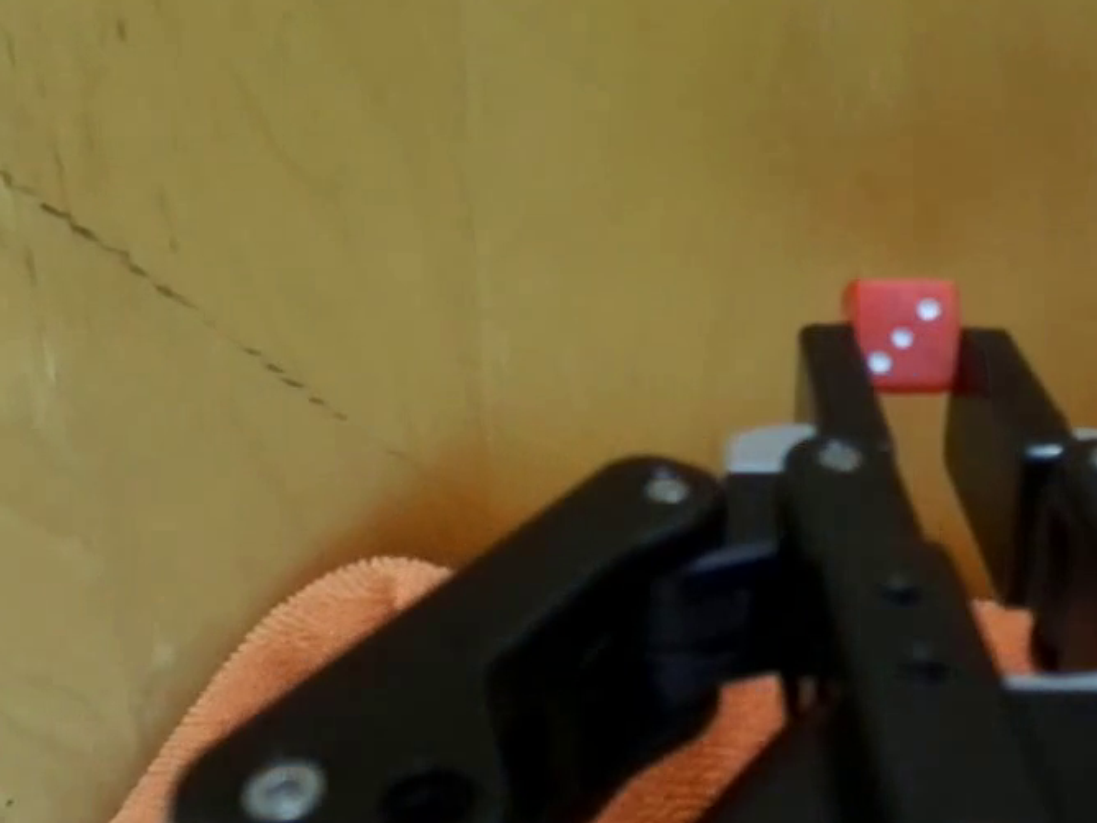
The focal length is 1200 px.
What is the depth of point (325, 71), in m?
0.19
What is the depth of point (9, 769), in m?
0.26
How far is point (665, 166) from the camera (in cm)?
19.6
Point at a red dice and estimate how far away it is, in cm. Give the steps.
Location: (907, 331)
Edges: (903, 278), (903, 393)
Size in the image = 393 - 278 = 115 px
Real size ~ 1.6 cm
Depth = focal length * real size / size in the image = 1200 * 1.6 / 115 = 16.7 cm
